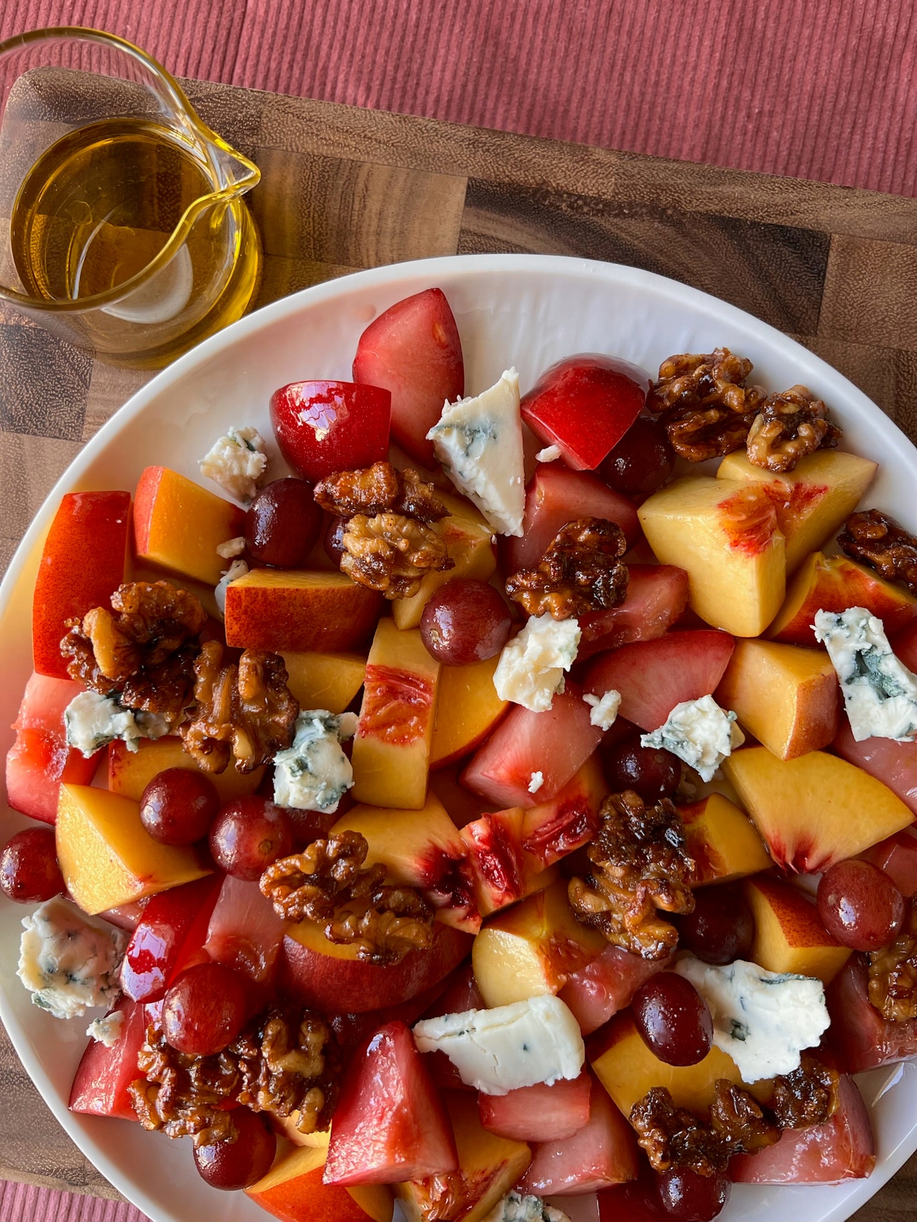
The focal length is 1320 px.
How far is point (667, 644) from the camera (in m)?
0.316
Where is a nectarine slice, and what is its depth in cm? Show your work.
Pixel: (76, 568)
Edge pixels: (39, 673), (108, 493)
Apparent span = sqrt((108 - 39)^2 + (673 - 493)^2) = 193 px
Real span ≈ 4.6 cm
Distance from the camera = focal length * real span / apparent span = 1320 * 4.6 / 193 = 31.5 cm
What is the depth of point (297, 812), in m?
0.311
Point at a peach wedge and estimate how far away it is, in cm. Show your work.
Pixel: (396, 720)
Edge pixels: (389, 805), (401, 632)
Apparent span = sqrt((401 - 389)^2 + (805 - 632)^2) = 173 px
Real span ≈ 4.1 cm
Distance from the camera = focal length * real span / apparent span = 1320 * 4.1 / 173 = 31.3 cm
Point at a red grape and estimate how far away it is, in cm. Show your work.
Pixel: (206, 1008)
Edge pixels: (175, 1048), (234, 972)
Apparent span = sqrt((234 - 175)^2 + (1048 - 972)^2) = 96 px
Real span ≈ 2.1 cm
Distance from the camera = focal length * real span / apparent span = 1320 * 2.1 / 96 = 28.9 cm
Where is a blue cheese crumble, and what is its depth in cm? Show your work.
Pixel: (507, 1044)
Edge pixels: (415, 1042), (583, 1046)
Apparent span = sqrt((583 - 415)^2 + (1046 - 1042)^2) = 168 px
Real span ≈ 3.9 cm
Distance from the camera = focal length * real span / apparent span = 1320 * 3.9 / 168 = 30.6 cm
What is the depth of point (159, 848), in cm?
31.3
